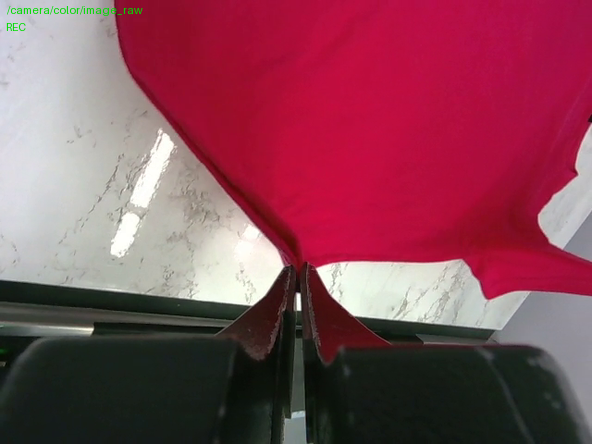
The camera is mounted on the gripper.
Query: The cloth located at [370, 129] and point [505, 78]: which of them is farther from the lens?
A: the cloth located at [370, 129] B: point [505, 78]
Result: B: point [505, 78]
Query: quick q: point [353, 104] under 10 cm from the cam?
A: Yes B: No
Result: B: No
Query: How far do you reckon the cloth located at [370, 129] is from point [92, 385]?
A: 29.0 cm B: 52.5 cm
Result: A: 29.0 cm
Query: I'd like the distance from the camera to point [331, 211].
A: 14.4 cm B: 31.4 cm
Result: B: 31.4 cm
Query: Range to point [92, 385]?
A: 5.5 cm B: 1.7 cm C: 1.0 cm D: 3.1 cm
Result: D: 3.1 cm
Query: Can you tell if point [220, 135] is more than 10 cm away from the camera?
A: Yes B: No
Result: A: Yes
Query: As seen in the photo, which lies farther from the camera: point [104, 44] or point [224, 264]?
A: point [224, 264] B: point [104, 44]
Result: A: point [224, 264]
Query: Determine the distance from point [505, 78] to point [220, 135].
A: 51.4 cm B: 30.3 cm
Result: B: 30.3 cm
